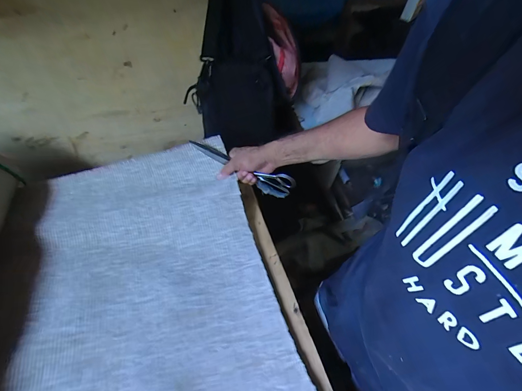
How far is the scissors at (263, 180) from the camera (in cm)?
58.2
